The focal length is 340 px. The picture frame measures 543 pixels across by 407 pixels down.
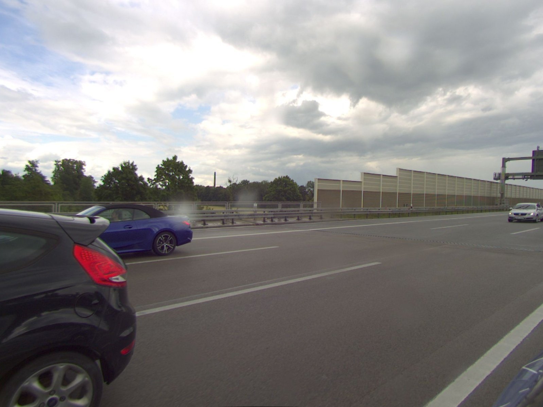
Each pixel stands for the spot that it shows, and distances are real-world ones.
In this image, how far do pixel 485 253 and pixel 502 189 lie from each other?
7137 centimetres

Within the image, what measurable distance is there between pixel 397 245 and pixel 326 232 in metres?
4.76

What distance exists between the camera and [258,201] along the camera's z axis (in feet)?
77.9

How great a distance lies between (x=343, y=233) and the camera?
15050mm

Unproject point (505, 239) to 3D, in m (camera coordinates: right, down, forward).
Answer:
(9.02, 1.34, 13.28)

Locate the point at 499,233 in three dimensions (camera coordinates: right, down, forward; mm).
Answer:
(10197, 1301, 15404)

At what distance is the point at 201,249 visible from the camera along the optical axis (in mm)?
9977

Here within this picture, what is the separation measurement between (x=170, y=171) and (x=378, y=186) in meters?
31.7

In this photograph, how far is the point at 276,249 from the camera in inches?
398

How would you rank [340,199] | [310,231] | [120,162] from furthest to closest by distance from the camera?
[120,162], [340,199], [310,231]

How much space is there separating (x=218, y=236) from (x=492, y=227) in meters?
14.9

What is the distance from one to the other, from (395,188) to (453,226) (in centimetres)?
2456

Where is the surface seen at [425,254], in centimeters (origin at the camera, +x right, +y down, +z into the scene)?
(427, 136, 953)

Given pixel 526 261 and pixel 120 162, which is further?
pixel 120 162

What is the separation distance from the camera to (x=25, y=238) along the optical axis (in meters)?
2.25

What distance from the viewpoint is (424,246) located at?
35.9 feet

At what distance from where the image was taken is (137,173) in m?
44.6

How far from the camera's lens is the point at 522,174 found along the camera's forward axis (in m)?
67.8

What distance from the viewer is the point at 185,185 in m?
52.2

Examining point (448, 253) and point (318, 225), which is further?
point (318, 225)

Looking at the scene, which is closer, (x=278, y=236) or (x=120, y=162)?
(x=278, y=236)

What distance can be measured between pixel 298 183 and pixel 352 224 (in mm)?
55652

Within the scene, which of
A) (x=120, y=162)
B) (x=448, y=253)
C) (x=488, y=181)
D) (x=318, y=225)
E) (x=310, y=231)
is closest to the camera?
(x=448, y=253)
